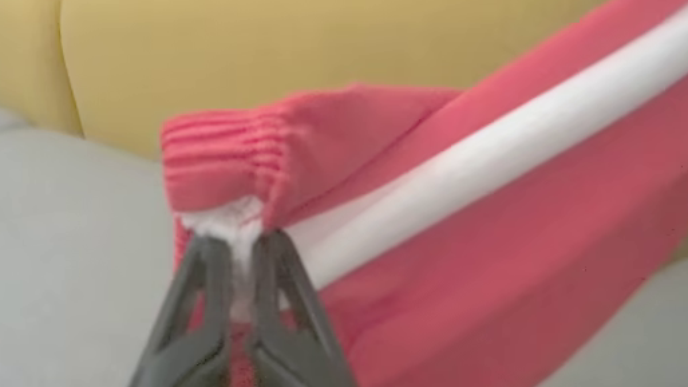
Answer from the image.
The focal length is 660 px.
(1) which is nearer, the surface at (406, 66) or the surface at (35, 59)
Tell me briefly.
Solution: The surface at (406, 66) is in front.
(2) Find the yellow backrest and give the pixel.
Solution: (371, 3)
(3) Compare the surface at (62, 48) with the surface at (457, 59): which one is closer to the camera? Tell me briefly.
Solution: The surface at (457, 59) is in front.
